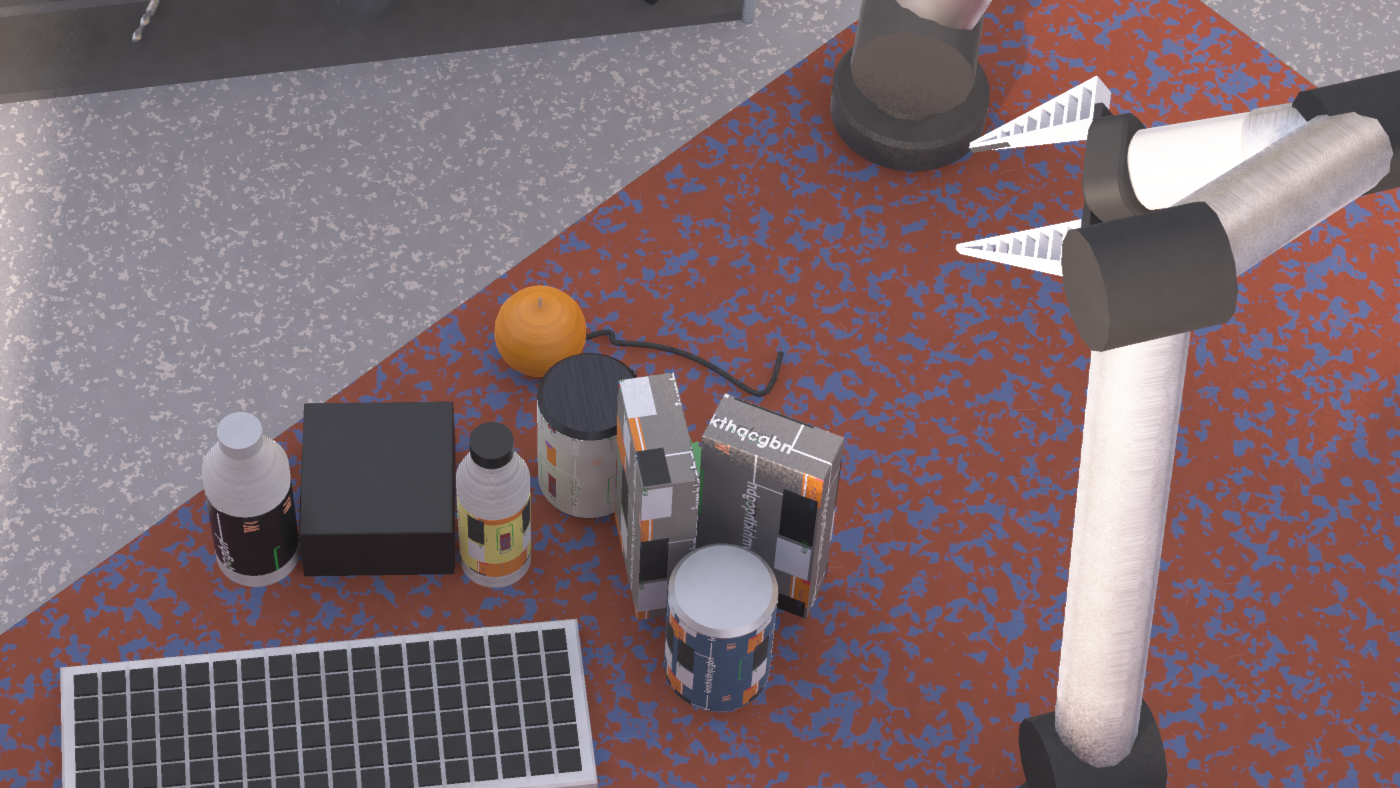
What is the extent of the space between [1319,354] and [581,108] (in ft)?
4.021

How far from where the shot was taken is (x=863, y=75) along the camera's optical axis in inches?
92.36

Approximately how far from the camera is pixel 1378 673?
2176 millimetres

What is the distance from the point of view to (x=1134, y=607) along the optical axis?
183.8cm

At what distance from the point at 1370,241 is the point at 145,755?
1015 mm

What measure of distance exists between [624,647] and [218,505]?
300 mm

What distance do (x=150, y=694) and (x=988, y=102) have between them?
805 millimetres

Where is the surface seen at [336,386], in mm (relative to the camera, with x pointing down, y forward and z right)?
(-8, 3144, -371)

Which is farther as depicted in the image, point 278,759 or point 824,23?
point 824,23

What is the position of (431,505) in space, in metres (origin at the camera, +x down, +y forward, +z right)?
(0.078, 2.160, -0.188)

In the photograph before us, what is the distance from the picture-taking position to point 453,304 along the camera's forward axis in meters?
3.208

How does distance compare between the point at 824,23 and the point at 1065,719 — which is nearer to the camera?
the point at 1065,719

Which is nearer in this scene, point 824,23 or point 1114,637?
point 1114,637

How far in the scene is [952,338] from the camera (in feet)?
7.639

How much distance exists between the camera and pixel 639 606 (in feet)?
7.095

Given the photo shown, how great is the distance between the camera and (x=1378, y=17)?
3.482 m

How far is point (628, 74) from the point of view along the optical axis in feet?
11.137

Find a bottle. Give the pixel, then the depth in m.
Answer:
(250,503), 2.095 m
